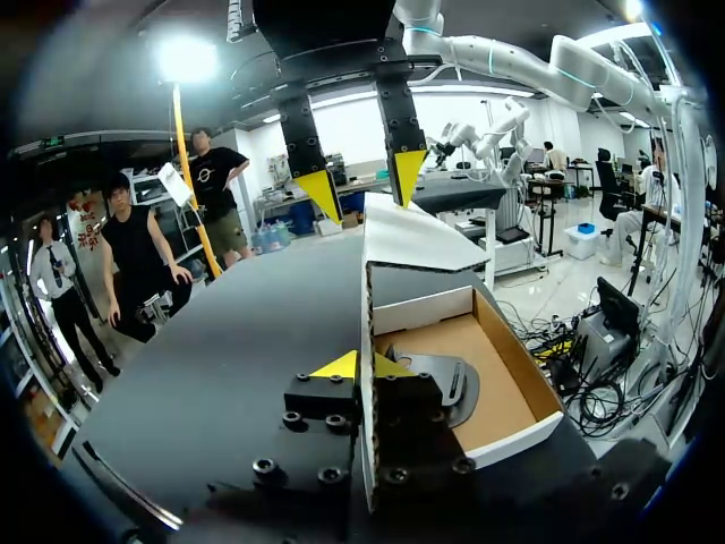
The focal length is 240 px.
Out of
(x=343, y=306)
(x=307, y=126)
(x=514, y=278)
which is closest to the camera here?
(x=307, y=126)

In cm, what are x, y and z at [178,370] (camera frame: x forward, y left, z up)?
(26.8, 29.6, -16.5)

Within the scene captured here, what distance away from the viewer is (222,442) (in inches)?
6.24

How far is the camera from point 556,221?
2687 millimetres

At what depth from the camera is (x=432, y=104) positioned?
3.99m

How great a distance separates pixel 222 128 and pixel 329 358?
17.966ft

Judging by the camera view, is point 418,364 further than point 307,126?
Yes

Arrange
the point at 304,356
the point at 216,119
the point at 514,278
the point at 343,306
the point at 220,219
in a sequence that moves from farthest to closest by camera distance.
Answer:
the point at 216,119 > the point at 220,219 > the point at 514,278 > the point at 343,306 > the point at 304,356

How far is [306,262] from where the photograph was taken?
0.62 metres

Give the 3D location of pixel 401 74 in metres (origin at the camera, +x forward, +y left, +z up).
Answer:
(0.109, -0.022, 0.116)

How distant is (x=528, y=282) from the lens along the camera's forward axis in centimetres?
156.4

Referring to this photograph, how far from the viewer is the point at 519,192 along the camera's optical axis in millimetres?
1606

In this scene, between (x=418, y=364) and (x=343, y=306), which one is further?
(x=343, y=306)

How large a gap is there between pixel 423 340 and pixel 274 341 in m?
0.20

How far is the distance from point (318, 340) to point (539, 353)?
120.3 centimetres

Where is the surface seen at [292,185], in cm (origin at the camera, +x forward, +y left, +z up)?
(463.9, 149.2, 169.0)

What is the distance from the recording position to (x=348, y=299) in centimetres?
38.8

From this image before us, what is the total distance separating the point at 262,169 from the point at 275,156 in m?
0.42

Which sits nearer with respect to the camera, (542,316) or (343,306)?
(343,306)

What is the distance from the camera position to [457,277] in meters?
0.38

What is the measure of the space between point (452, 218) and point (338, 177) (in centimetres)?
223.1

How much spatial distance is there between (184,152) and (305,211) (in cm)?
368.7

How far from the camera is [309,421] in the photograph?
0.07 m
